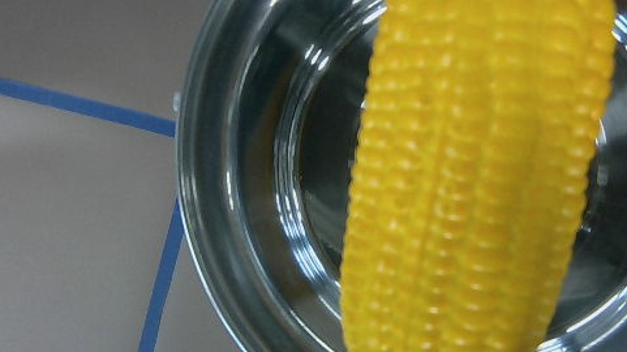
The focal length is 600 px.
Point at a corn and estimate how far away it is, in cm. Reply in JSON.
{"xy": [494, 61], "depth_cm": 11.3}
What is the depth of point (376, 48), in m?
0.13
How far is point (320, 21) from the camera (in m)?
0.28
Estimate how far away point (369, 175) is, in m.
0.12
